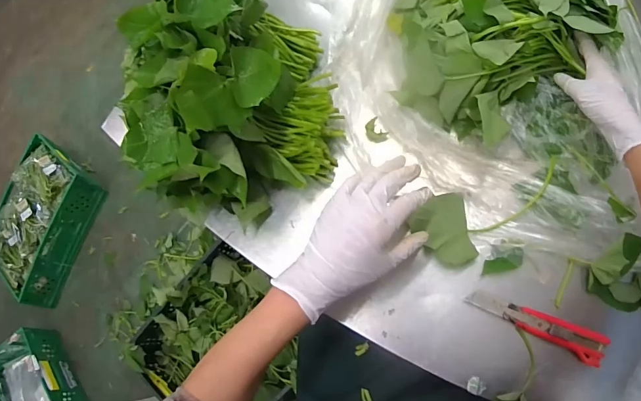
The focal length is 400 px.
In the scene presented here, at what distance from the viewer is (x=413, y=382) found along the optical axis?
0.423 metres

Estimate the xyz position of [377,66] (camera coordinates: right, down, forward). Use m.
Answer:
(0.075, -0.180, 0.518)

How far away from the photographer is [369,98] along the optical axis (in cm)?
49.8

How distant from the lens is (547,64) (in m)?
0.433

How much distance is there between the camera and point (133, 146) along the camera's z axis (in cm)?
40.0

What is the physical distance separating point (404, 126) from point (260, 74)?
186 millimetres

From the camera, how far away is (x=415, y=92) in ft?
1.516

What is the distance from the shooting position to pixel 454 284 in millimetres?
426

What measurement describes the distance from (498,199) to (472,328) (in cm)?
15.4

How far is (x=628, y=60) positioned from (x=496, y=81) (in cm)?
23.6

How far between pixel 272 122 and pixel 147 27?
7.12 inches

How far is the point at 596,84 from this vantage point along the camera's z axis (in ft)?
1.166

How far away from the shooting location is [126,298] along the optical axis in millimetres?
1285

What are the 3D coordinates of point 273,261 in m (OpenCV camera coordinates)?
(-0.057, 0.073, 0.478)

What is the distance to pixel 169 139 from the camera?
1.311ft

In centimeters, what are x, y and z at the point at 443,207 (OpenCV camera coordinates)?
(13.7, 1.0, 43.6)
